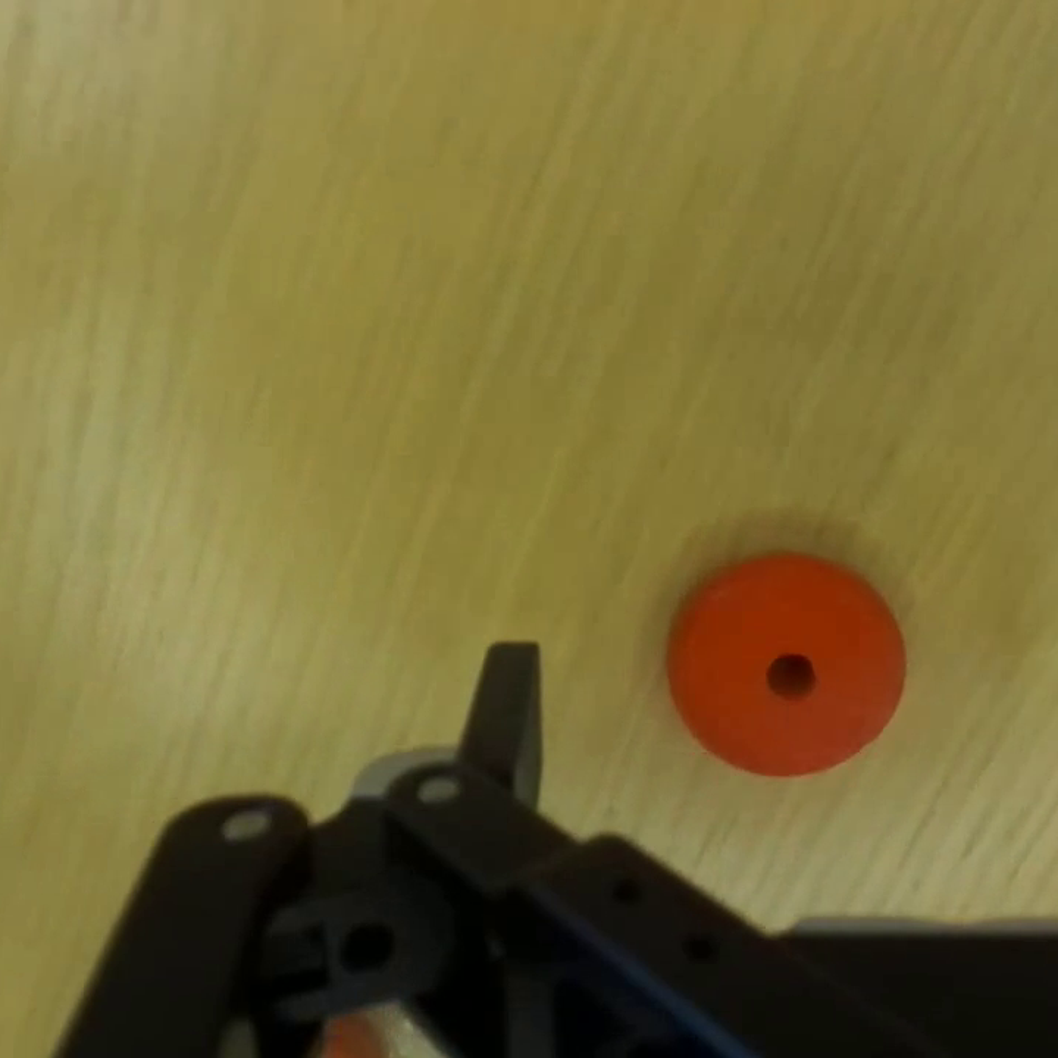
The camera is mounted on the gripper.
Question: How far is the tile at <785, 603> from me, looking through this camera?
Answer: The camera is 16.6 cm from the tile at <785, 603>.

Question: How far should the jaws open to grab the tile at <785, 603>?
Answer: My estimate is 3.7 cm.

